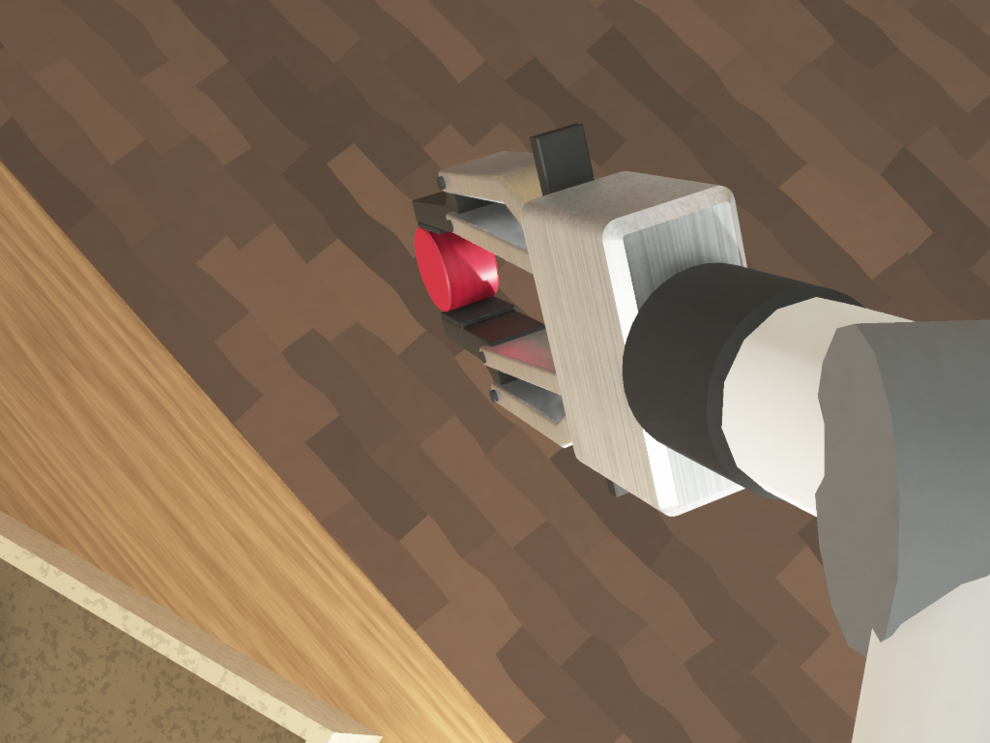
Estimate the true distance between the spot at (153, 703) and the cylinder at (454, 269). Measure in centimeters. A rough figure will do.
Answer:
39
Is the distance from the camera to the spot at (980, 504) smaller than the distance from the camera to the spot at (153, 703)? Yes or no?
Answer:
yes
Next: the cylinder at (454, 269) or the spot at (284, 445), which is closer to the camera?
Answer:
cylinder at (454, 269)
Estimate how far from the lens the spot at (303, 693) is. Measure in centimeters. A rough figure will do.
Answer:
73
